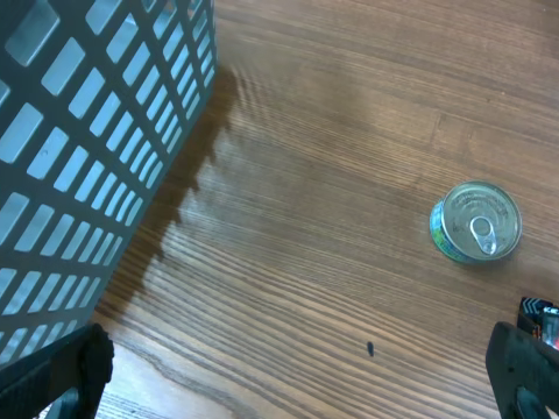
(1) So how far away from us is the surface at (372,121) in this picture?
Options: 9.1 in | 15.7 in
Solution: 15.7 in
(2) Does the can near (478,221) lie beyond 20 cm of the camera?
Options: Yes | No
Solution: Yes
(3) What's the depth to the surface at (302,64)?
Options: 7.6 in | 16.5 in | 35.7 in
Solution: 16.5 in
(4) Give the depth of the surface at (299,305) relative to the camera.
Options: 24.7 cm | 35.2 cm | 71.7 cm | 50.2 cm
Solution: 35.2 cm
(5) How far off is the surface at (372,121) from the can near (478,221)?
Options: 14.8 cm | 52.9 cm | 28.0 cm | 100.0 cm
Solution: 14.8 cm
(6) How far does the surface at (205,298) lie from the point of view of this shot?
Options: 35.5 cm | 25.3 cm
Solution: 35.5 cm
